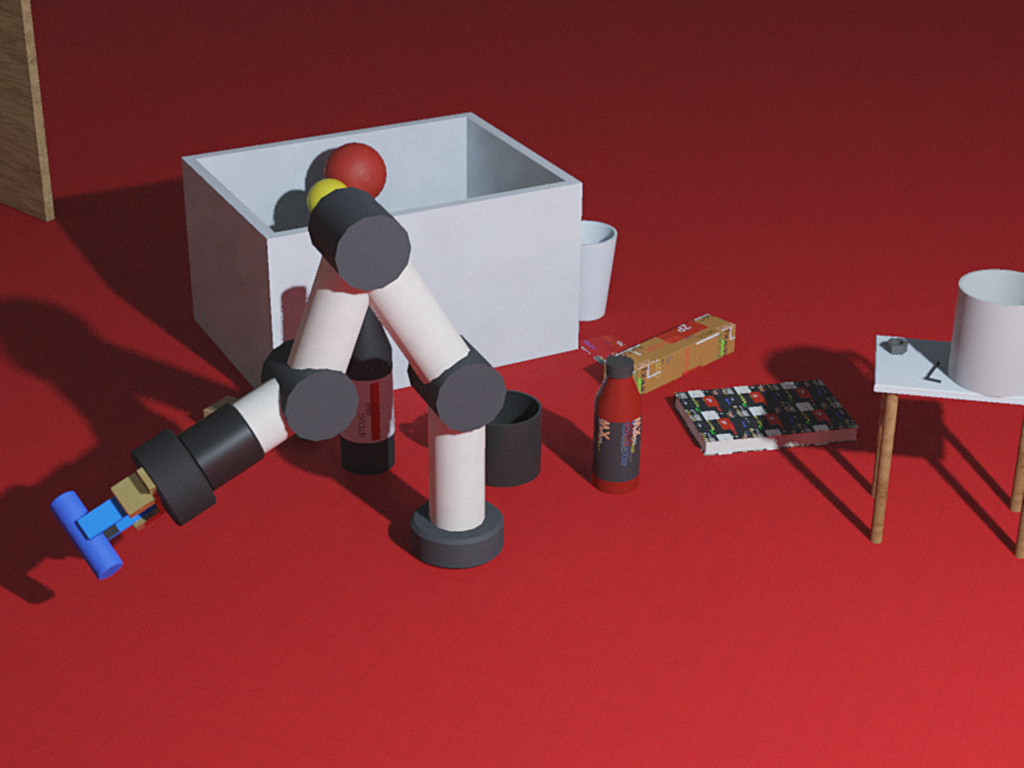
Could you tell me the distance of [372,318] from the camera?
191.8 cm

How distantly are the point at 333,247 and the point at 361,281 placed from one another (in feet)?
0.134

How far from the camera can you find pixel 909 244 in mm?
2590

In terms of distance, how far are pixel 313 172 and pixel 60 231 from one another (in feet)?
1.613

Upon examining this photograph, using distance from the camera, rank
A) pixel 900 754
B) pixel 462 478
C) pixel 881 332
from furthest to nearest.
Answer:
1. pixel 881 332
2. pixel 462 478
3. pixel 900 754

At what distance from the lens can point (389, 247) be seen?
163.2 cm

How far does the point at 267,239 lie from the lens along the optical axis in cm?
200.9

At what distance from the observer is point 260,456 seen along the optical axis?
5.585ft

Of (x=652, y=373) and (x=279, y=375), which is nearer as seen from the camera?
(x=279, y=375)

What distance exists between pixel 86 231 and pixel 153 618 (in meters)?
1.022

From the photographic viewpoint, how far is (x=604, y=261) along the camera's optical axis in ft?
7.584

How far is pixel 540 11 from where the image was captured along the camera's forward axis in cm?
369.9

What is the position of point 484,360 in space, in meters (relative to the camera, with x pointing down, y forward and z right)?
(-0.023, 1.741, -0.026)

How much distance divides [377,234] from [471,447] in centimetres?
26.2

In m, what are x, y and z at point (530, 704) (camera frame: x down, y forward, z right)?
(0.285, 1.615, 0.016)

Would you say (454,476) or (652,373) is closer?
(454,476)

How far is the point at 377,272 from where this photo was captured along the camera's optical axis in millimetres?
1637
